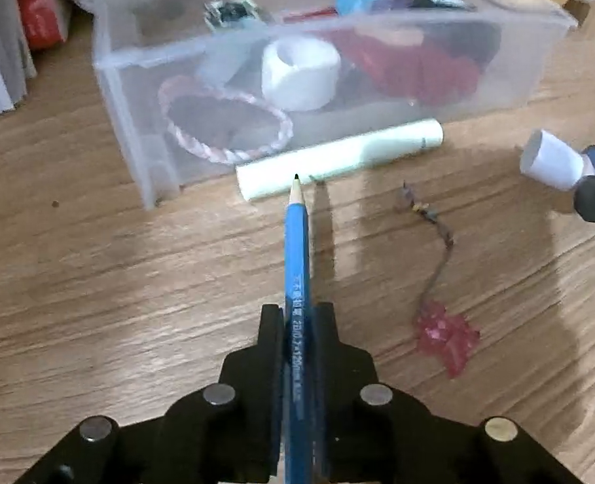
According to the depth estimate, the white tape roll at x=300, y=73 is 6 inches from the camera.
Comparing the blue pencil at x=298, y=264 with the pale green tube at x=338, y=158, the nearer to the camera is the blue pencil.
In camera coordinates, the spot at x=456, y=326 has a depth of 6 inches.
